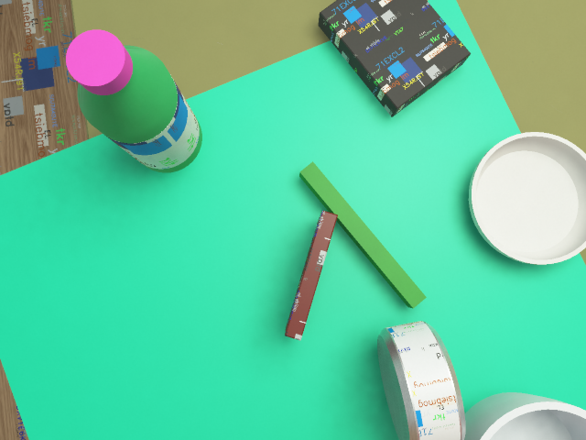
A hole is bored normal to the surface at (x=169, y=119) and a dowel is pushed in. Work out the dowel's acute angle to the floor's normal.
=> 90°
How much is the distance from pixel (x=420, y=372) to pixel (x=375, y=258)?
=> 9.7cm
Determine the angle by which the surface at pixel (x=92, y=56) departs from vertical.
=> 90°
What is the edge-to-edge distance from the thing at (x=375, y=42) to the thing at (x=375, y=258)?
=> 7.5cm
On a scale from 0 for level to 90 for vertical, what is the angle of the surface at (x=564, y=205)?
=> 0°
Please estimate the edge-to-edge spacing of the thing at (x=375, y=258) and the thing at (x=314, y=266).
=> 0.4cm
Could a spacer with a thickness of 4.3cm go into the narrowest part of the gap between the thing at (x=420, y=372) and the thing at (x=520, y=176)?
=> Yes
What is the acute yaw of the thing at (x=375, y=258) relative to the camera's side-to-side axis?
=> 51°
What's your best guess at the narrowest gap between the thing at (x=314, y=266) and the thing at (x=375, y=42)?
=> 9.8cm
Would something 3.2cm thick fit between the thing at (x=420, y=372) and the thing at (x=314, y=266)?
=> Yes
